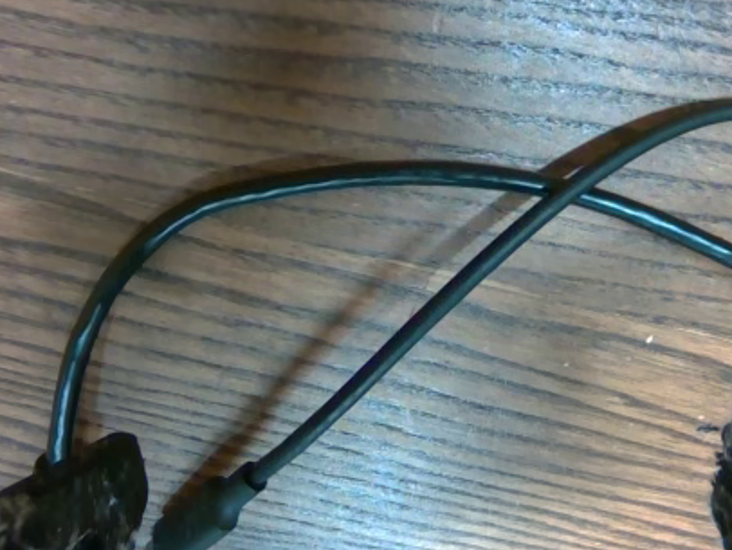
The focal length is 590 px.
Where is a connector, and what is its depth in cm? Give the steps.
Location: (199, 522)
Edges: (187, 501), (217, 539)
Apparent span = sqrt((217 - 187)^2 + (539 - 501)^2) = 48 px
Physical span ≈ 1.1 cm
Depth = focal length * physical span / apparent span = 590 * 1.1 / 48 = 13.5 cm
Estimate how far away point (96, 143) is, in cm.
10.9
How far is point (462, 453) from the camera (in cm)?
13.7
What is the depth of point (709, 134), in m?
0.117
